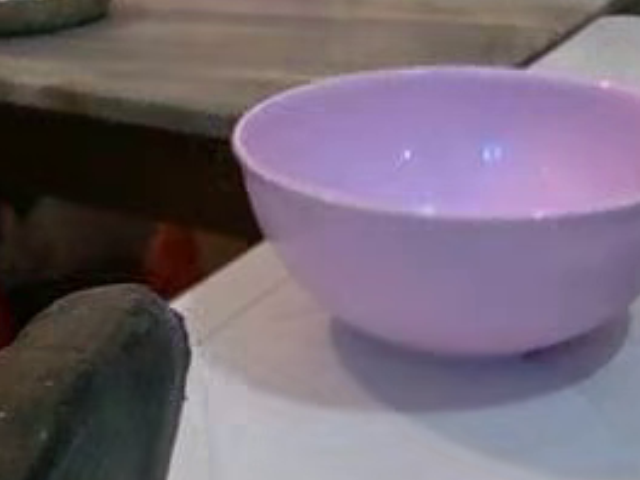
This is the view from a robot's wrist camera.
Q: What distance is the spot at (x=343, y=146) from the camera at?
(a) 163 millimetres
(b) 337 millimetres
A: (b) 337 millimetres
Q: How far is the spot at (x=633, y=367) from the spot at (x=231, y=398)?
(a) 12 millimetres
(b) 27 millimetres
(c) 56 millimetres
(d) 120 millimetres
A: (d) 120 millimetres
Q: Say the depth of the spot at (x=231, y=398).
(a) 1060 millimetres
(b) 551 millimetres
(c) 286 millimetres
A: (c) 286 millimetres
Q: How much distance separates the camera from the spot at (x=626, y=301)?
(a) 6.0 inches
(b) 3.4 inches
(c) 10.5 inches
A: (c) 10.5 inches
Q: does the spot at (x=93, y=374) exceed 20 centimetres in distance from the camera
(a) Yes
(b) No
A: (b) No
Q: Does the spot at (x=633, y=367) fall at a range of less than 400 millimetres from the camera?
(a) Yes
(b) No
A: (a) Yes
